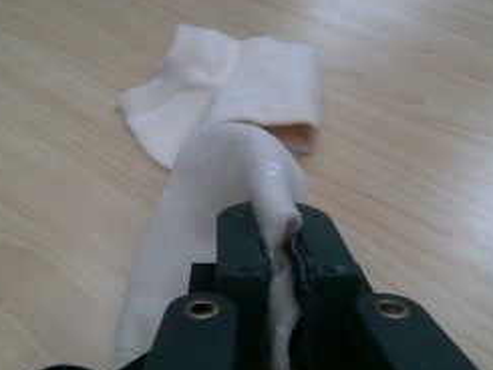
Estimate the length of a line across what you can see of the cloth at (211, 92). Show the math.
Physical size ≈ 10.6 cm
Edges: (119, 103), (319, 80)
Size in the image = √((319 - 119)² + (103 - 80)²) = 201 px
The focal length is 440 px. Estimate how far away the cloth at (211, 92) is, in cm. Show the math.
Distance from the camera = focal length · physical size / size in the image = 440 · 10.6 / 201 = 23.2 cm
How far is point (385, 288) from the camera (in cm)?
16.9
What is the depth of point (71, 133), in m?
0.218
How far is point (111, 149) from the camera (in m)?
0.211
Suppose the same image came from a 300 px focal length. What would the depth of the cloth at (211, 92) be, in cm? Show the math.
Distance from the camera = focal length · physical size / size in the image = 300 · 10.6 / 201 = 15.8 cm
